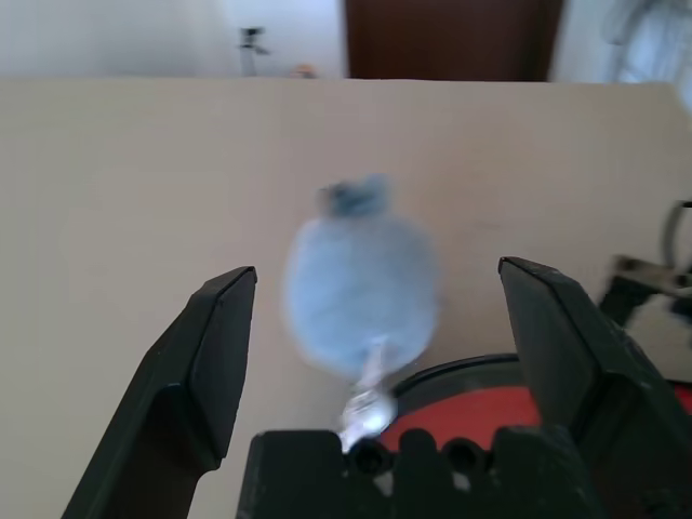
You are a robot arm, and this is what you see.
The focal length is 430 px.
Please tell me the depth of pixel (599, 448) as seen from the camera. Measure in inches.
3.1 inches
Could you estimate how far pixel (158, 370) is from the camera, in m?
0.078 meters
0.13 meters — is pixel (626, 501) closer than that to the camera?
yes
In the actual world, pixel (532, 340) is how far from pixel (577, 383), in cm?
2.2 centimeters
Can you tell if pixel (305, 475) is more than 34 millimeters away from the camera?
yes
